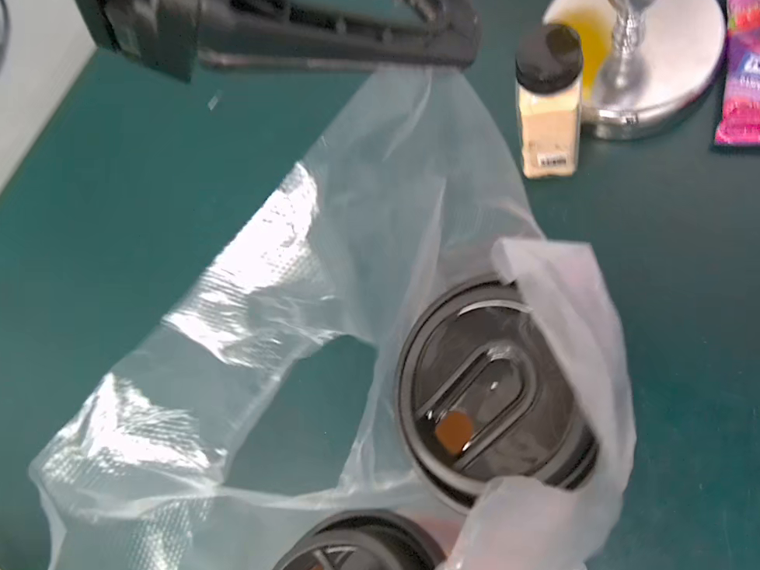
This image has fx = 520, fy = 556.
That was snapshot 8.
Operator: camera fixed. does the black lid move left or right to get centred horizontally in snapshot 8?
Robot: left
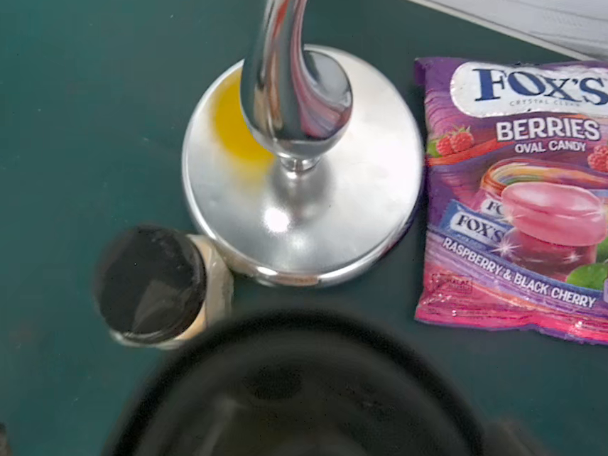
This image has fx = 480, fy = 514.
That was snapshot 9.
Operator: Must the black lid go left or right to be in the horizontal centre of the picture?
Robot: right
